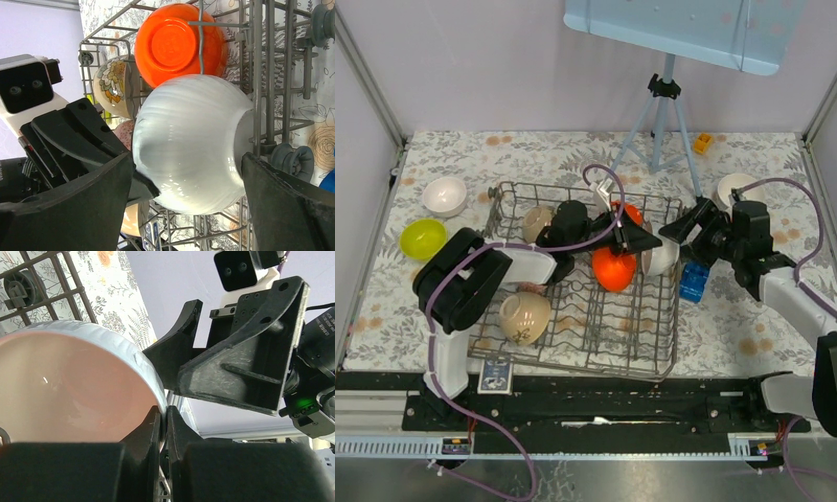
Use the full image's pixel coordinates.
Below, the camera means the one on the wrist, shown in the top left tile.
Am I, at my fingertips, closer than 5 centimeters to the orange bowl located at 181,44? nope
